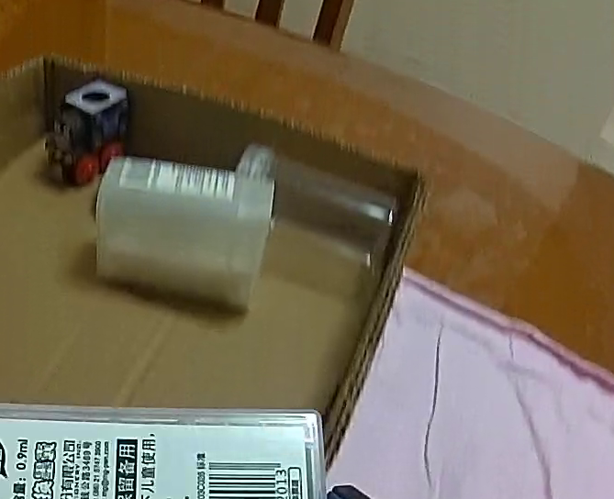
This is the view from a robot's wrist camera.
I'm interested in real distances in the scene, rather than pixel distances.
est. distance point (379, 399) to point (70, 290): 0.172 m.
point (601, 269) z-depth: 0.495 m.
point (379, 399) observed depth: 0.354 m.
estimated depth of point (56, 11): 0.600 m.
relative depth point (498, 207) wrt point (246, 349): 0.175 m.
